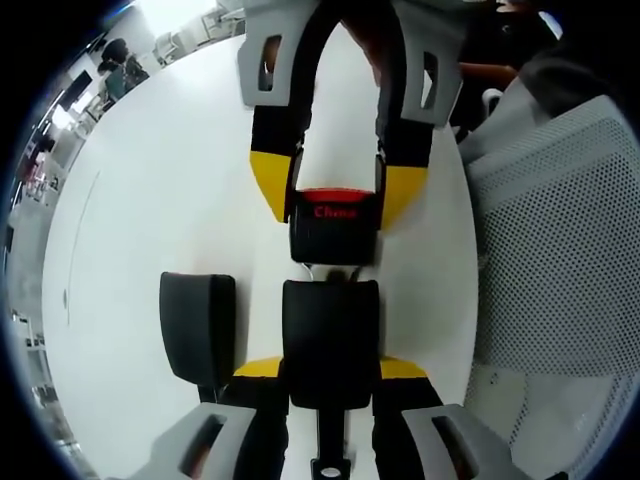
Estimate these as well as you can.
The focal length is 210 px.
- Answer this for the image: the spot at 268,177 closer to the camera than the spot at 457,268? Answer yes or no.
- Yes.
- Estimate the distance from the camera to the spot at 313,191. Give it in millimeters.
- About 111 millimetres.
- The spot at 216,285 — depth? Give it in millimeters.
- About 106 millimetres.
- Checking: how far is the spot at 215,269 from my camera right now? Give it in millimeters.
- About 137 millimetres.
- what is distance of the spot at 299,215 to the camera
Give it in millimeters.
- About 112 millimetres.
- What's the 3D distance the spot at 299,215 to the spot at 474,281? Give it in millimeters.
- About 130 millimetres.
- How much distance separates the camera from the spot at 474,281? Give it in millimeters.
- About 130 millimetres.
